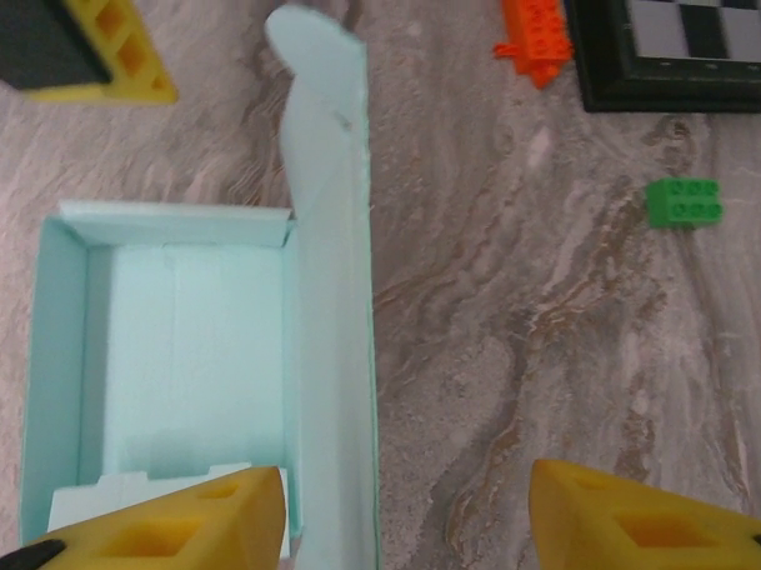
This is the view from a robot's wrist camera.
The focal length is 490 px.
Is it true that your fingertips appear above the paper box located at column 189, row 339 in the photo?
no
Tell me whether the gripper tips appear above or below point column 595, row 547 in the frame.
above
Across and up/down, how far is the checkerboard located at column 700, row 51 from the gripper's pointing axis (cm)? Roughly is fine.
21 cm to the right, 9 cm up
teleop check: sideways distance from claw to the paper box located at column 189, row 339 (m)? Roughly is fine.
0.11 m to the left
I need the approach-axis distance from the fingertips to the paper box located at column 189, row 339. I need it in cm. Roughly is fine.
15 cm
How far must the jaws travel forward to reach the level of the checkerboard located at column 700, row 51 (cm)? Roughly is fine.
31 cm
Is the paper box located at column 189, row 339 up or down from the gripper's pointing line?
down
